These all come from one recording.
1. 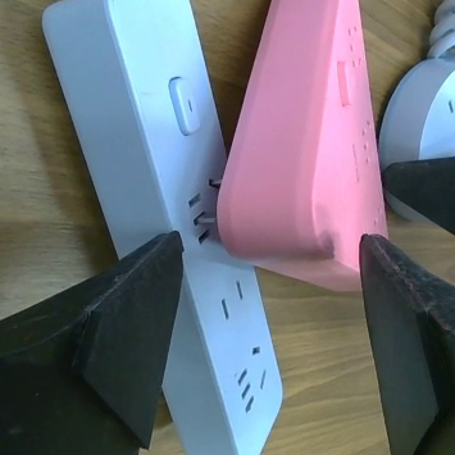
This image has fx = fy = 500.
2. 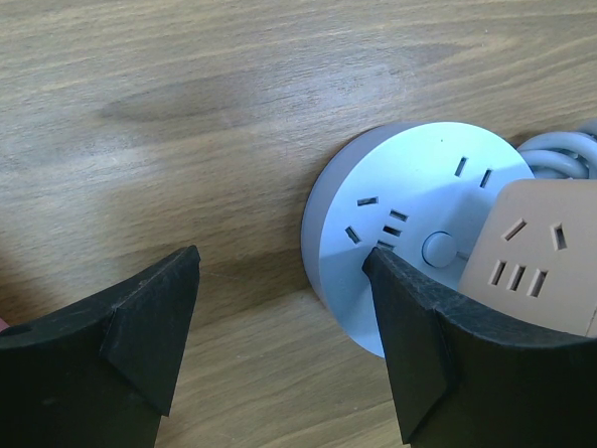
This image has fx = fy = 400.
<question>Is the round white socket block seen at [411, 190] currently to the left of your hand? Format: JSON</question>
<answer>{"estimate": false}</answer>
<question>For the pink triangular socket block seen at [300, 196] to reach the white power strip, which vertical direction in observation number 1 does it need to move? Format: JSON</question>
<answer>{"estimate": "up"}</answer>
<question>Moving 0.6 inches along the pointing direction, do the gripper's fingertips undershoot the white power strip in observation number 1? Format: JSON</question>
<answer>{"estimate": true}</answer>
